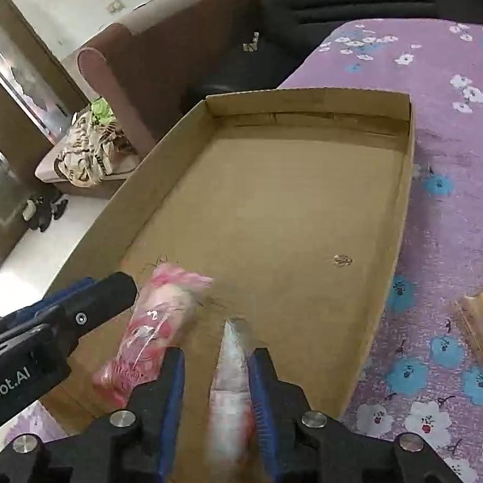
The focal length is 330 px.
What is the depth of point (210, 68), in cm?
117.9
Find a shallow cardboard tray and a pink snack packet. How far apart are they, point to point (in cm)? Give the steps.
Shallow cardboard tray: pixel (403, 203), depth ≈ 15.3 cm
Pink snack packet: pixel (147, 333), depth ≈ 17.3 cm
Gap in the image plane ≈ 15.7 cm
Depth gap = 17.3 - 15.3 = 2.0 cm
Distance = sqrt(gap in the image plane^2 + depth gap^2) = sqrt(15.7^2 + 2.0^2) = 15.8 cm
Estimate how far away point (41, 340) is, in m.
0.086
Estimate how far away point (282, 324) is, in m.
0.173
